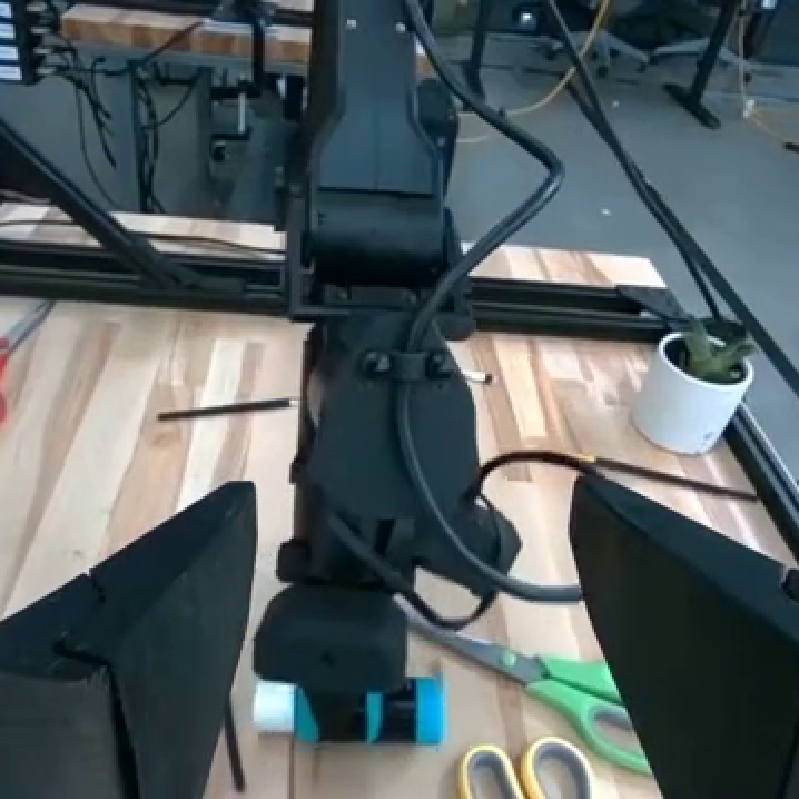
Q1. What is the projected distance from the fingertips to the teal paint bottle near (x=370, y=713) along the approach direction?
1. 33.3 centimeters 2. 19.3 centimeters 3. 11.1 centimeters 4. 57.6 centimeters
A1. 2.

Q2. Shift the hand to face the teal paint bottle near (x=370, y=713): how much over and up or down?
1. left 0.7 centimeters and up 22.5 centimeters 2. left 0.7 centimeters and down 22.5 centimeters
A2. 2.

